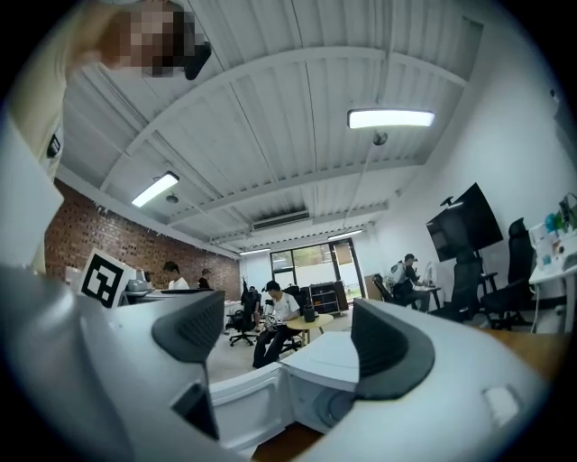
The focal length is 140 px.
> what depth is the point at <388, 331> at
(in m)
About 0.041 meters.
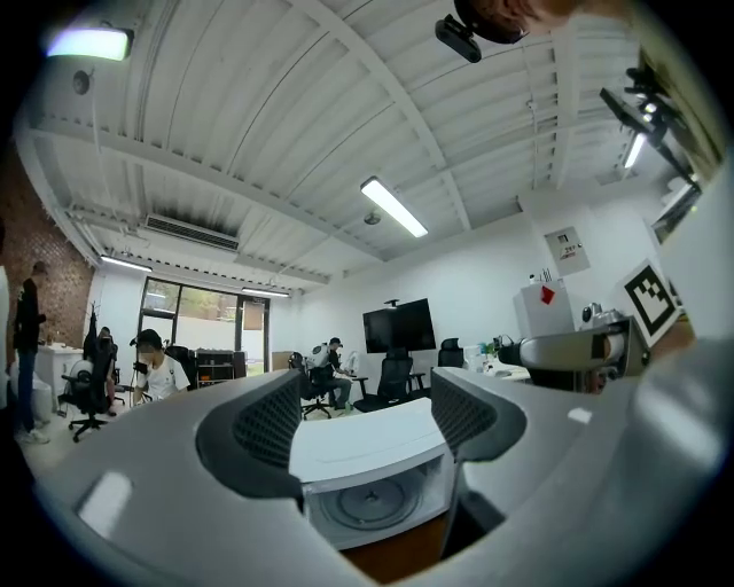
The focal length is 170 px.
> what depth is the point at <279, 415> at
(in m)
About 0.058 meters.
